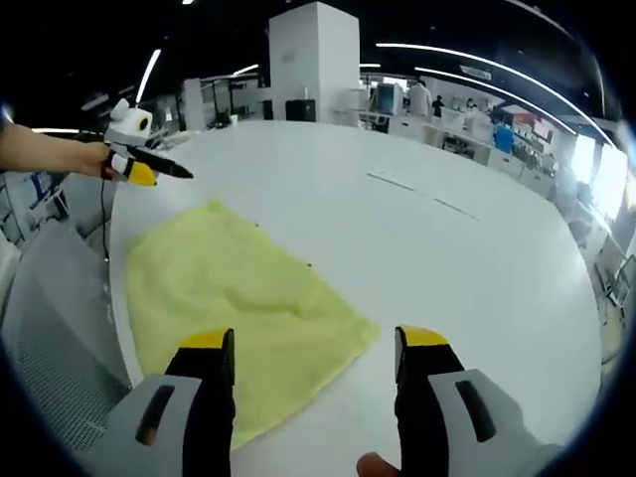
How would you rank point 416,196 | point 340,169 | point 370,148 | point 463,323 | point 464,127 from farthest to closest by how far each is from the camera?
point 464,127
point 370,148
point 340,169
point 416,196
point 463,323

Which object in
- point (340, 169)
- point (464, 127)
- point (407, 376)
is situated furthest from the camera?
point (464, 127)

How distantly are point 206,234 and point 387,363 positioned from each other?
11.68 inches

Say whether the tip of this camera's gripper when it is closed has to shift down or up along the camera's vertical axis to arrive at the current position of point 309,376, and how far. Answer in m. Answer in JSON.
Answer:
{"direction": "down", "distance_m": 0.053}

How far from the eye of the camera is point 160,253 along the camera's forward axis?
0.262 meters

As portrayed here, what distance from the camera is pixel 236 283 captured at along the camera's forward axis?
225 mm

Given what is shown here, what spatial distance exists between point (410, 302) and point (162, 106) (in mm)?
7583

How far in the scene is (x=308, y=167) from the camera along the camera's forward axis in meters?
0.521

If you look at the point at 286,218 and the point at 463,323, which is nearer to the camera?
the point at 463,323

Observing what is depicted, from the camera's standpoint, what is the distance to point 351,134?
86.7 centimetres

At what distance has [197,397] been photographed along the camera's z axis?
49 mm

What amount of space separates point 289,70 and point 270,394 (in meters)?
3.510

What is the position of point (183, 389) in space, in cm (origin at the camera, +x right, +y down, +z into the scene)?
(-4.7, 5.4, 5.0)

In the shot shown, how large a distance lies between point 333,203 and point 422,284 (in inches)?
8.38

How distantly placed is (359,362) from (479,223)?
357mm

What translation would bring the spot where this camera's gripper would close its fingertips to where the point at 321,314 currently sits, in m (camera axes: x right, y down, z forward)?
(-0.004, 0.015, 0.062)

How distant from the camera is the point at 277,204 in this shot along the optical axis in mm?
377

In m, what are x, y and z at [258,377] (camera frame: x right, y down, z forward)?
(-0.044, 0.111, 0.139)

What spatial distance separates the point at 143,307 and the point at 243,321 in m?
0.142

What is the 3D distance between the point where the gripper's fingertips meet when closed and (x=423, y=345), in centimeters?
6.4

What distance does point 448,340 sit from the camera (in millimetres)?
162

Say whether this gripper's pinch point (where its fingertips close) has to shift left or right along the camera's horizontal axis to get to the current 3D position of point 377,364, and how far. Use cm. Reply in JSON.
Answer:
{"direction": "right", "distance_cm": 4.4}

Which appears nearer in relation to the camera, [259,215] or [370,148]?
[259,215]

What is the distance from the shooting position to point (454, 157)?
2.266 ft

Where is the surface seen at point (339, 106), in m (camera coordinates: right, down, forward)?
(0.360, -1.868, 2.529)

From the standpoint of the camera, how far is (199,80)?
15.211 ft

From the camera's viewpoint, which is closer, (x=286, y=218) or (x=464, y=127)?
(x=286, y=218)
